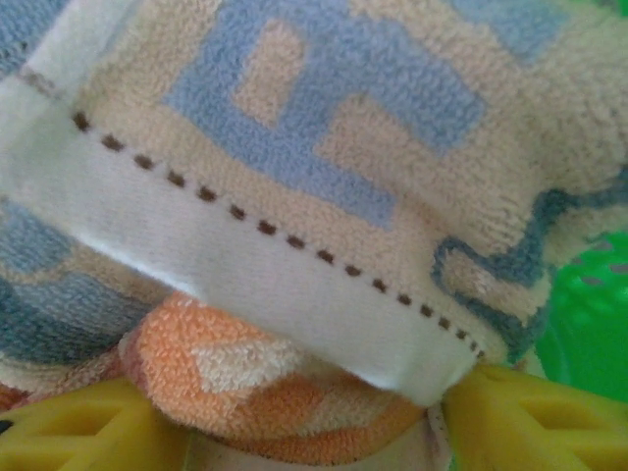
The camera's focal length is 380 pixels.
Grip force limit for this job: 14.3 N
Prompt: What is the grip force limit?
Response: 14.3 N

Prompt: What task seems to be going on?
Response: Picking up towels

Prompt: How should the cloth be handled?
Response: Grip a thick fold firmly and lift slowly so it doesn't slip or snag.

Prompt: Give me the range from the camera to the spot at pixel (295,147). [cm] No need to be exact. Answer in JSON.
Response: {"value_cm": 6}

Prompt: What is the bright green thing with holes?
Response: Probably a plastic basket

